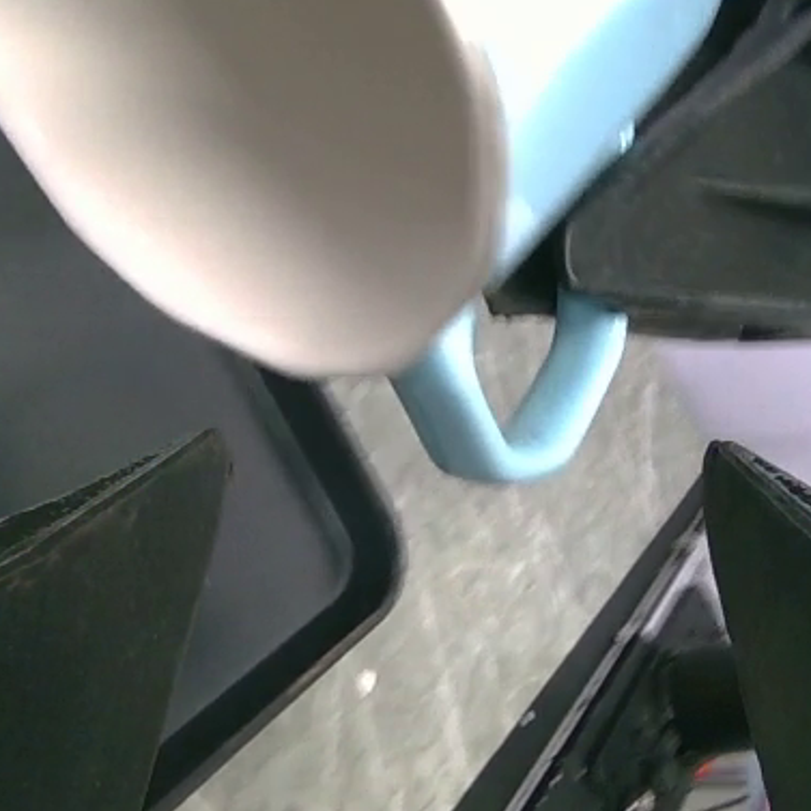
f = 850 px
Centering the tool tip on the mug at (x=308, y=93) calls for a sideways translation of 1.2 centimetres to the left.
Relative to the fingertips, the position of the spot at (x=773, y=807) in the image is lower.
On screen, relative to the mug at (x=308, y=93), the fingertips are lower.
